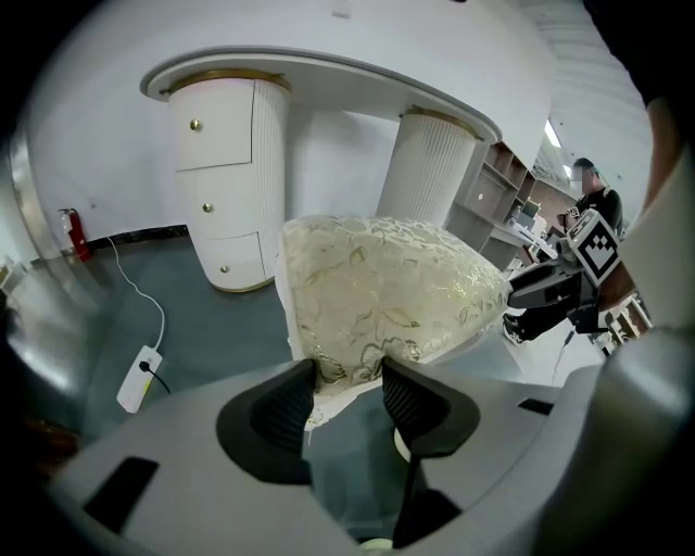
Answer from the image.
In camera coordinates, point (224, 175) has a depth of 27.3 cm.
Point (337, 346) appears at a camera distance of 11.6 cm.
Judging by eye, point (422, 371) is 8.5 cm from the camera.
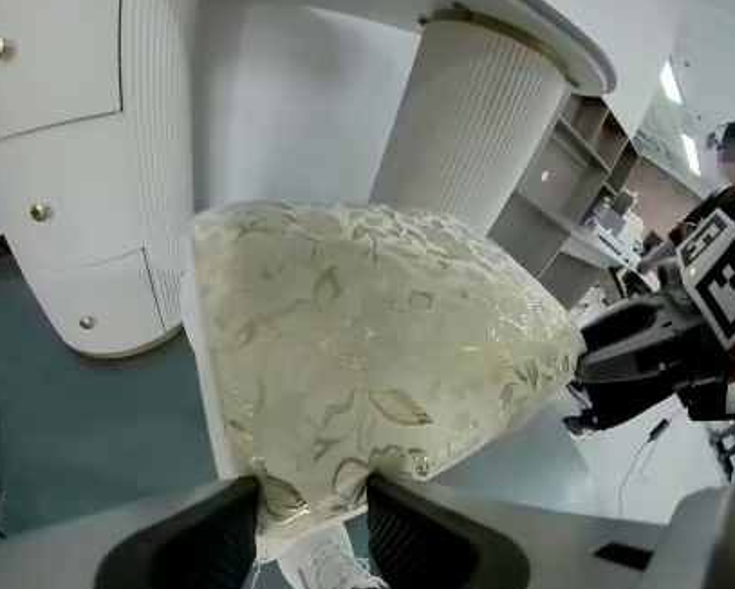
In camera coordinates, point (513, 232) has a depth of 102.3 cm.
Point (295, 436) appears at a camera distance of 8.8 cm.
Judging by eye, point (111, 121) is 22.7 cm from the camera.
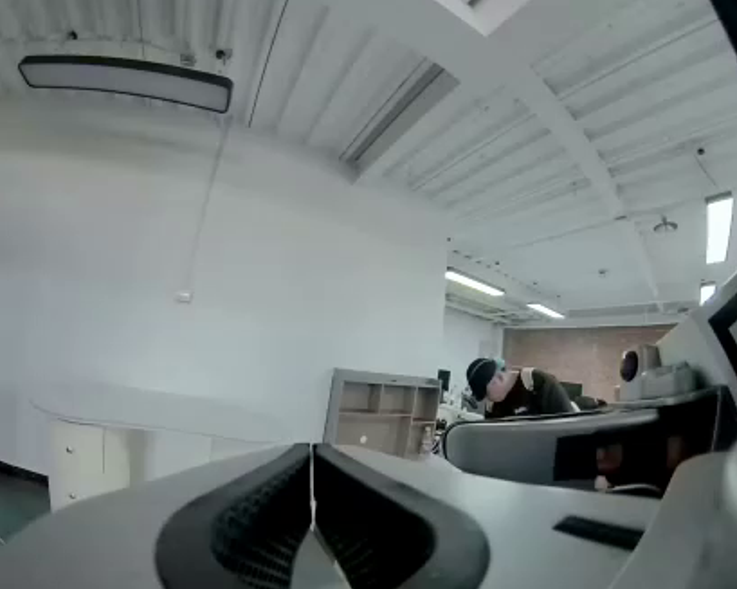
In camera coordinates, point (334, 308) has a depth of 155.4 cm.
Point (274, 164) appears at a camera distance of 138.4 cm.
Judging by eye, point (58, 364) is 73.7 cm from the camera.
